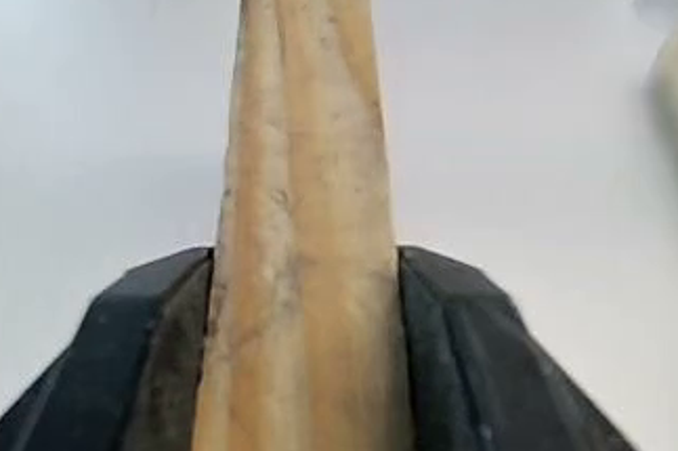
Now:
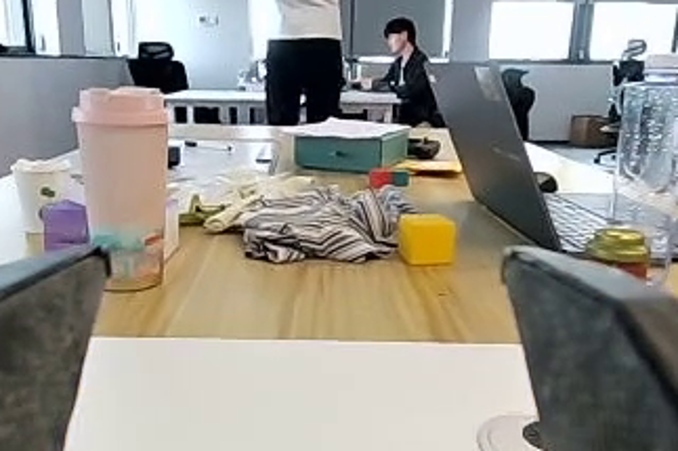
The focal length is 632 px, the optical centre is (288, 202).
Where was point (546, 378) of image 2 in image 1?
on the gripper
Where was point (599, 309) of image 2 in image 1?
on the gripper
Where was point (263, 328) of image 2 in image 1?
out of view
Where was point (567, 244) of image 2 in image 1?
out of view
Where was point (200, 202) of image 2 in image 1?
out of view
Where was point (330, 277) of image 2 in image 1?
out of view
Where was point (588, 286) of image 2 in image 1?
on the gripper
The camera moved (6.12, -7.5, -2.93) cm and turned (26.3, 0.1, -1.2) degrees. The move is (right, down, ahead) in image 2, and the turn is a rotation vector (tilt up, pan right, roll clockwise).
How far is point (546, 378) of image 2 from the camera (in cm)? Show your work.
In image 1: it moves with the camera, so can't triangulate
Depth by eye ≈ 8.5 cm
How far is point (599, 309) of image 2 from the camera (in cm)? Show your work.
In image 1: it moves with the camera, so can't triangulate
Depth by eye ≈ 7.0 cm
